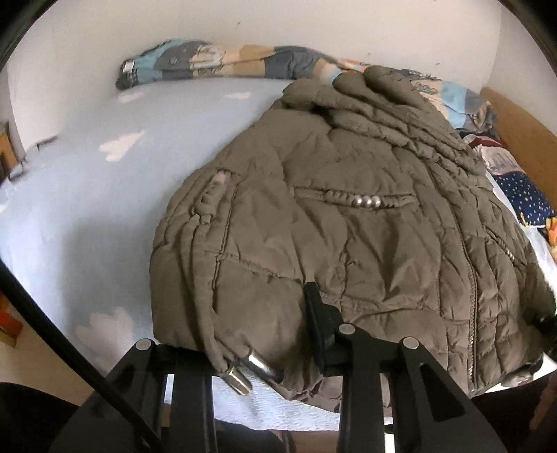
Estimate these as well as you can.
- closer one? the surface at 135,143 / the surface at 381,182
- The surface at 381,182
- Give me the direct distance from the surface at 244,224 to the surface at 135,143.
- 28.8 centimeters
- Tell me: the surface at 414,178 or the surface at 244,224, which is nearer the camera?
- The surface at 244,224
- Is it the surface at 95,191 or the surface at 291,298 that's farther from the camera?
- The surface at 95,191
- The surface at 132,109 is how far from the camera?
- 38.6 centimeters
- how far apart the surface at 414,178 and the surface at 95,191
- 40.4 centimeters
- Estimate how far the surface at 132,109 lies from the surface at 381,182 in the physical scene.
- 57.6 centimeters
